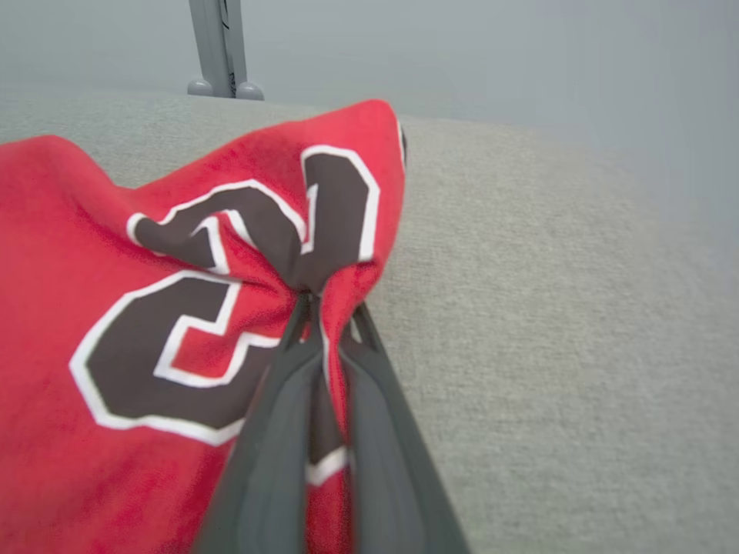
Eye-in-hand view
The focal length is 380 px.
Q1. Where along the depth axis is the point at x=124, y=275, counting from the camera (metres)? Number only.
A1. 0.132

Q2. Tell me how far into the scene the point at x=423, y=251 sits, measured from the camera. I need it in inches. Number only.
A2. 7.0

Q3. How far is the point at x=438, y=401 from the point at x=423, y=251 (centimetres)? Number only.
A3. 7.1

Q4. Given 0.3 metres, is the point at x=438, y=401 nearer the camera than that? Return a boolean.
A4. True

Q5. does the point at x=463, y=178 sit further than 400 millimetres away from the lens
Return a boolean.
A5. False

